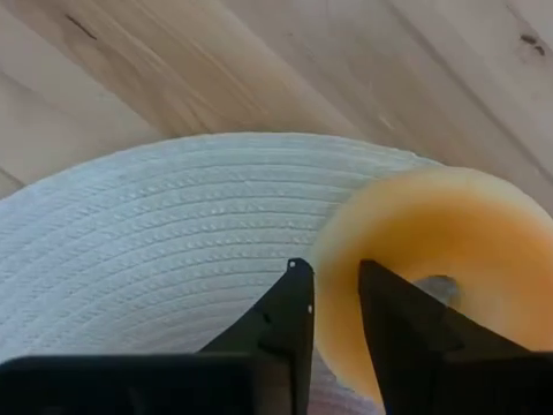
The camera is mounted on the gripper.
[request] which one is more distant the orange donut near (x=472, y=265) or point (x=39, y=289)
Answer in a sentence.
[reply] Looking at the orange donut near (x=472, y=265) and point (x=39, y=289), the one further back is point (x=39, y=289).
